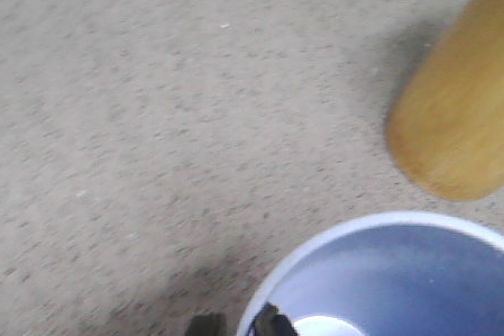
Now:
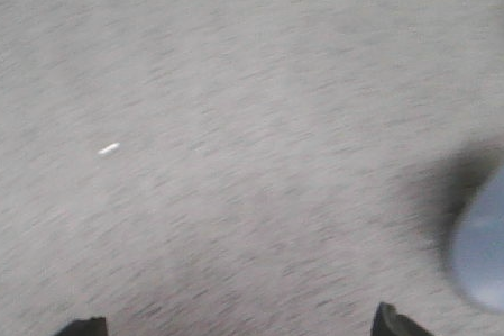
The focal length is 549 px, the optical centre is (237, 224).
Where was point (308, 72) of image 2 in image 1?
[140, 164]
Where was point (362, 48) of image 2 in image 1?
[198, 130]
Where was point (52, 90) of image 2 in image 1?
out of view
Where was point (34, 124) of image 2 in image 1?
out of view
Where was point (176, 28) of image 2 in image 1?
out of view
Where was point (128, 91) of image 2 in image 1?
out of view
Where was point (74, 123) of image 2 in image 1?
out of view
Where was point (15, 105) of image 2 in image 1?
out of view
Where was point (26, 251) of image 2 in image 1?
out of view
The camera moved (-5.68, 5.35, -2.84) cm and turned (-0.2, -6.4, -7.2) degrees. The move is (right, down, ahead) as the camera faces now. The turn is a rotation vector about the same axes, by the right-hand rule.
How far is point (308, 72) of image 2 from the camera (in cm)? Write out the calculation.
Same point in image 1: (140, 164)
Lens distortion: small
Without the rotation = (140, 164) rotated by (0.2, 6.4, 7.2) degrees = (210, 155)
Parallax in x = 210 - 308 = -98 px
Pixels from centre = 210 - 237 = -27 px
Depth = (focal length × move right - pixels from centre × move ahead) / parallax = (549 × (-5.68) - (-27) × (-2.84)) / (-98) = (-3118.32 - 76.68) / (-98) = -3195 / (-98) = 32.6 cm
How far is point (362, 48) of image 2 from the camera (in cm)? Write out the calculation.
Same point in image 1: (198, 130)
Lens distortion: small
Without the rotation = (198, 130) rotated by (0.2, 6.4, 7.2) degrees = (271, 128)
Parallax in x = 271 - 362 = -91 px
Pixels from centre = 271 - 237 = 34 px
Depth = (focal length × move right - pixels from centre × move ahead) / parallax = (549 × (-5.68) - 34 × (-2.84)) / (-91) = (-3118.32 - (-96.56)) / (-91) = -3021.76 / (-91) = 33.2 cm
